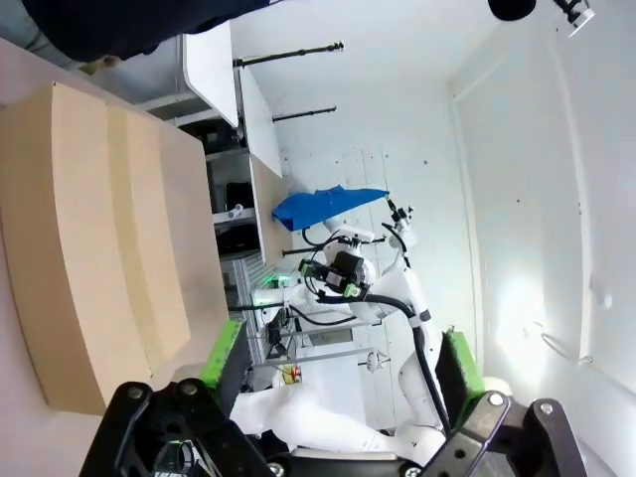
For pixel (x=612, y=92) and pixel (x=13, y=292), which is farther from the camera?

pixel (x=612, y=92)

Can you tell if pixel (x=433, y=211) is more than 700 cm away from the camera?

No.

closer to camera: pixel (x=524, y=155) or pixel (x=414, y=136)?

pixel (x=524, y=155)

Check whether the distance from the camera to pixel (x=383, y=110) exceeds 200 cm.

Yes.

